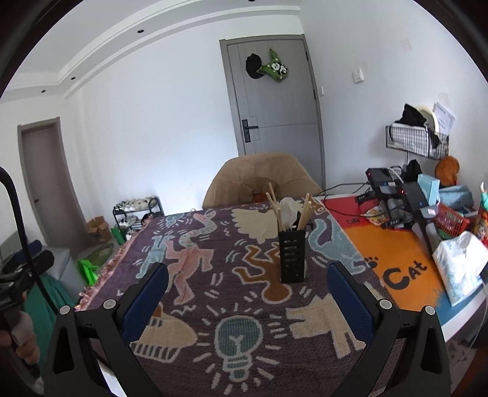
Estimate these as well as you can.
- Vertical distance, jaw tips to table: 19.9 cm
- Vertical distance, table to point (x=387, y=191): 9.5 cm
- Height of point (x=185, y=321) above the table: 0.0 cm
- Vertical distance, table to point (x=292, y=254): 7.2 cm
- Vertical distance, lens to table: 28.5 cm
